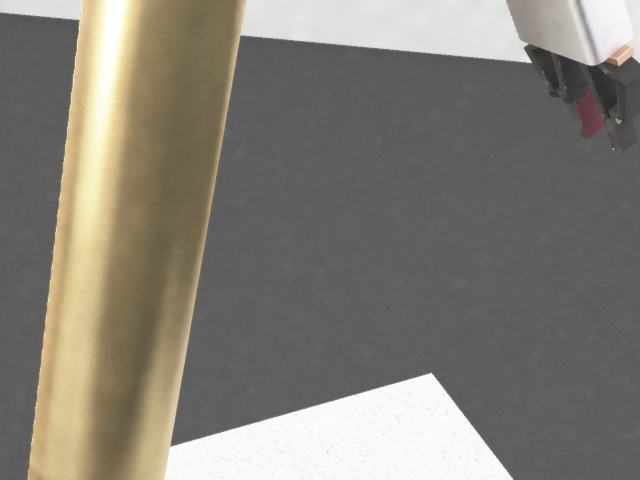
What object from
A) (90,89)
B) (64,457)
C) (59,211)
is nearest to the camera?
(90,89)

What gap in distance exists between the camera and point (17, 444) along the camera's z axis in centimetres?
245.5

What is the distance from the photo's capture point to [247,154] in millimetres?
3205

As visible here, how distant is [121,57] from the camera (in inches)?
27.61

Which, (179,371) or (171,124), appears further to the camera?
(179,371)

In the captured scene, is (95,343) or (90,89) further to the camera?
(95,343)

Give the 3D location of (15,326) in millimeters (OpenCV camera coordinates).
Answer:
(-559, 159, 2705)

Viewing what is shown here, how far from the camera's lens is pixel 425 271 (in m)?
2.882

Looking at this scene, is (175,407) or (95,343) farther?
(175,407)

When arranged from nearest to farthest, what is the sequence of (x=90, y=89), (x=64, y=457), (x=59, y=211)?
1. (x=90, y=89)
2. (x=59, y=211)
3. (x=64, y=457)

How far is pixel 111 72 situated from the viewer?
0.708m

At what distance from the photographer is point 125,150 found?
72.3 centimetres

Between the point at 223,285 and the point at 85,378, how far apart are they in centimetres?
203.7

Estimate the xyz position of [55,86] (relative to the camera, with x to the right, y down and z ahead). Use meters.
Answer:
(-0.613, -0.356, 3.414)

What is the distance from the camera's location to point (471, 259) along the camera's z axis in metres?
2.919

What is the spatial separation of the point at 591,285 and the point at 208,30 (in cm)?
224.7

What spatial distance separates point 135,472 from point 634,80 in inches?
16.09

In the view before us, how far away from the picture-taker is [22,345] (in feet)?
8.733

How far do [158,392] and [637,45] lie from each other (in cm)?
289.2

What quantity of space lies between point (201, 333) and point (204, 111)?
6.562ft

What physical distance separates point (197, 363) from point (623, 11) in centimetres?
178.1

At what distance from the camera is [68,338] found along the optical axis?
0.784 meters

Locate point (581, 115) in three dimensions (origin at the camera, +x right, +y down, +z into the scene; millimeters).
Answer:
(183, -87, 1032)
